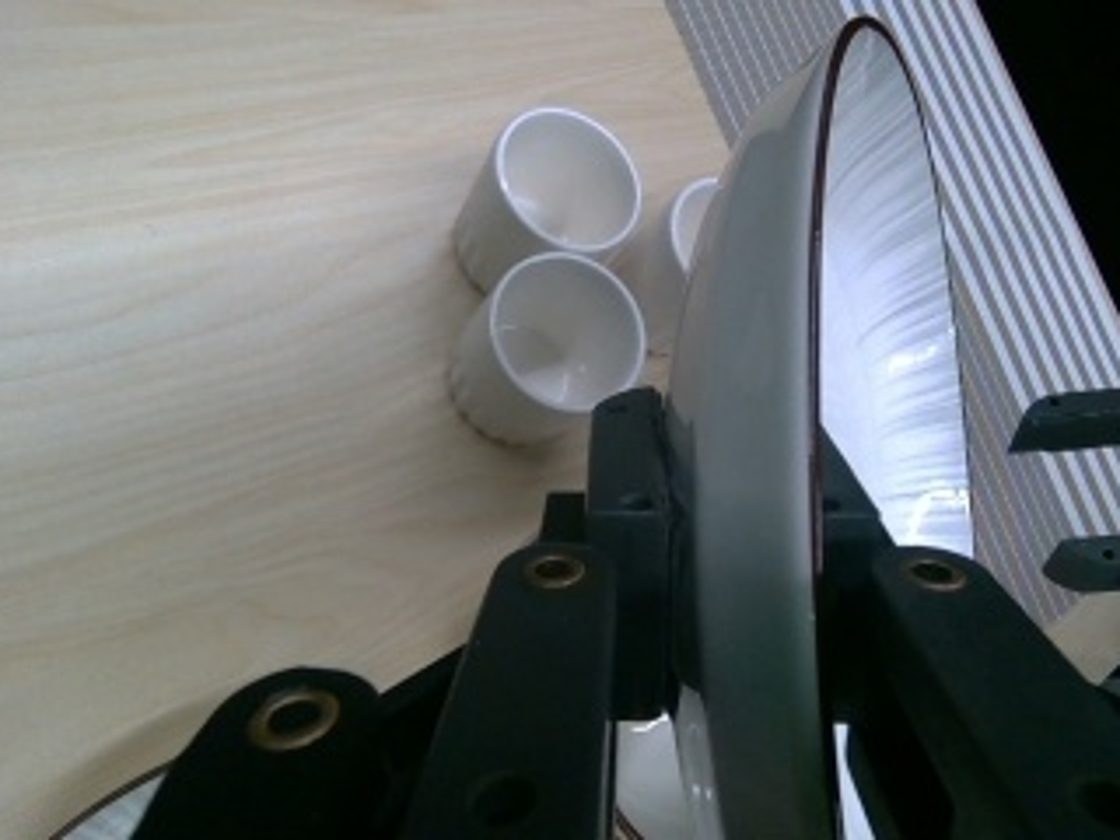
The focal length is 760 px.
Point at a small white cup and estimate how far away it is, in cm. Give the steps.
Location: (554, 201)
Endpoints: (460, 212), (634, 169)
Size in the image = sqrt((634 - 460)**2 + (212 - 169)**2) = 179 px
Real size ~ 7.4 cm
Distance = focal length * real size / size in the image = 760 * 7.4 / 179 = 31.4 cm
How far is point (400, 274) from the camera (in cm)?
32.8
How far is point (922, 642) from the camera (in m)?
0.064
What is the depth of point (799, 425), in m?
0.075
